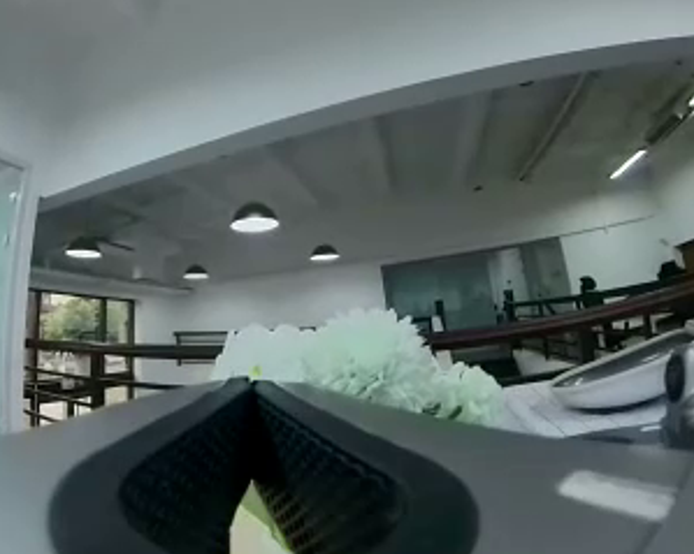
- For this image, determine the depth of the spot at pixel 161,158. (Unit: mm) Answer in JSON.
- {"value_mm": 1942}
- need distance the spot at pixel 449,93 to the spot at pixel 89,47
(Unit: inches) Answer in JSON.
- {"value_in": 121.5}
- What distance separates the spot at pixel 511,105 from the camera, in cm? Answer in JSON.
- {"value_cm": 469.8}
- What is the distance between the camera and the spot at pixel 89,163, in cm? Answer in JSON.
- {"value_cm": 207.5}
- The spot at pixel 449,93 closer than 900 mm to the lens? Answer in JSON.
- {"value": false}
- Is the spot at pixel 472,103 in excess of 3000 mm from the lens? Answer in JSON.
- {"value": true}
